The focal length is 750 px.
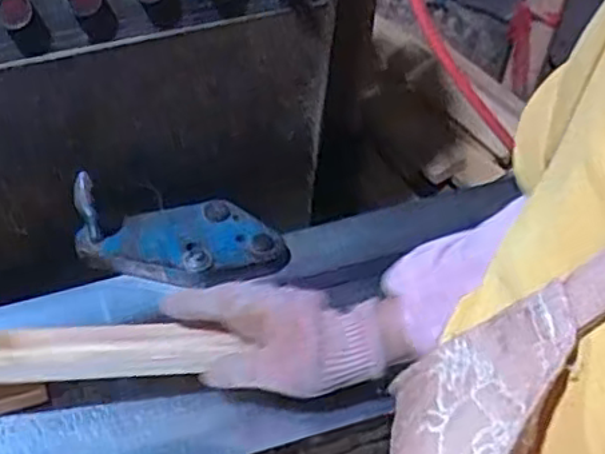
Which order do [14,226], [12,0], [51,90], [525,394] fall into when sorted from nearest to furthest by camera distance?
1. [525,394]
2. [12,0]
3. [51,90]
4. [14,226]

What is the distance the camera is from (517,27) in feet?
4.160

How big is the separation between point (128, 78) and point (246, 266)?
19.9cm

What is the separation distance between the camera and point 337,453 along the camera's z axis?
2.136ft

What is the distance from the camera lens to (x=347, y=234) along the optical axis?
742 mm

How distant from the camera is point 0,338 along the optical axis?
56.2cm

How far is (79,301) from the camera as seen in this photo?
0.664 m

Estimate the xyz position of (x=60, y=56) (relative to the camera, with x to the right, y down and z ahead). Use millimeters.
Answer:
(-198, -142, 596)

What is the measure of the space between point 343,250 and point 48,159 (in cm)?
29.2

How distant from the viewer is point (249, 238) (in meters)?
0.706

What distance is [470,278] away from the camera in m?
0.574

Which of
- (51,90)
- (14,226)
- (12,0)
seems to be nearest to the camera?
(12,0)

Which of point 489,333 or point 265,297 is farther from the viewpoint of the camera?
point 265,297

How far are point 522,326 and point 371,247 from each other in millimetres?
451

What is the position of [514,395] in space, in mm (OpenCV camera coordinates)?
(73, 59, 280)

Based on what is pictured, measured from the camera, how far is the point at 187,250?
68.6 cm

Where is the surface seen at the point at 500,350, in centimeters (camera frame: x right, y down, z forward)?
(7.1, 4.5, 29.1)

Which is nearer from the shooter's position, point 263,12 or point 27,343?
point 27,343

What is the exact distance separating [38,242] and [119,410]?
0.216 meters

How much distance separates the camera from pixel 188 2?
0.612m

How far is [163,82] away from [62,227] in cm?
19.0

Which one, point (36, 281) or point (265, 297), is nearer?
point (265, 297)

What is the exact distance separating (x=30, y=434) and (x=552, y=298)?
0.467 m
